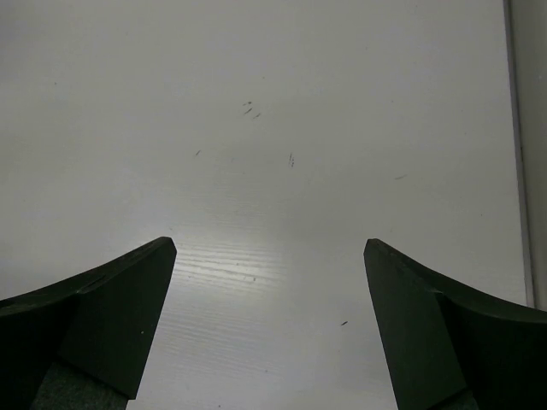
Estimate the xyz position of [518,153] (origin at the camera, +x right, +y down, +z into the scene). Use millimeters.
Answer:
(245, -51, 343)

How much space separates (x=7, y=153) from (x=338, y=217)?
1.555 feet

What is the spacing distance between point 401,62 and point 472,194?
17.6 cm

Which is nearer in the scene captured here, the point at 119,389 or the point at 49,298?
the point at 49,298

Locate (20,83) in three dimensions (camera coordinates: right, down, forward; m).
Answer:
(-0.399, -0.183, 0.508)

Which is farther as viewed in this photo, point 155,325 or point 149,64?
point 149,64

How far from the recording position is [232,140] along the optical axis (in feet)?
1.344

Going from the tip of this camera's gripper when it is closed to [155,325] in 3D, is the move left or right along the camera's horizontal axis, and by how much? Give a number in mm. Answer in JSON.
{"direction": "left", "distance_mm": 43}

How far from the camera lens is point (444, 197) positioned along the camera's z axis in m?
0.344

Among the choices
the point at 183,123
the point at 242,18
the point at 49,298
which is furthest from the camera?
the point at 242,18

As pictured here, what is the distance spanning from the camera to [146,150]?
1.409 feet

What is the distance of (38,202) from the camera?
439mm

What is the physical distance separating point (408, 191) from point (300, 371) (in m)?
0.213

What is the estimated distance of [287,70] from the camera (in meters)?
0.423

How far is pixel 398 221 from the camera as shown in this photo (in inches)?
13.62

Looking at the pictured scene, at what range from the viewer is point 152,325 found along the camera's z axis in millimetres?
126

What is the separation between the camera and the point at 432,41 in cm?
39.7

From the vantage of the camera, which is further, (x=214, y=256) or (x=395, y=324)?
(x=214, y=256)

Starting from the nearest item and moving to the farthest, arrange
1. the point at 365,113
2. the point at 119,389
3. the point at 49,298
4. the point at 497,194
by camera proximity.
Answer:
the point at 49,298
the point at 119,389
the point at 497,194
the point at 365,113

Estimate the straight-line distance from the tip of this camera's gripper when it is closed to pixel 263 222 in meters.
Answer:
0.224

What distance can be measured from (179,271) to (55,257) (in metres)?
0.168

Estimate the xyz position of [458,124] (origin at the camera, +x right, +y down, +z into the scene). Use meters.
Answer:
(0.193, -0.085, 0.362)

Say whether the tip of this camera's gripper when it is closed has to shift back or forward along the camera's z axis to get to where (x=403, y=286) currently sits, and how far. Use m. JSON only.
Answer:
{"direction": "back", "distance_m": 0.048}

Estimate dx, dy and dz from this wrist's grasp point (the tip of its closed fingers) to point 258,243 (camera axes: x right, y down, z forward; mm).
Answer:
(-19, 26, 218)

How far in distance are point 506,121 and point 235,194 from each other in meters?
0.305

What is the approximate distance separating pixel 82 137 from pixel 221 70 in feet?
0.696

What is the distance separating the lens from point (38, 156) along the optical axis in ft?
1.512
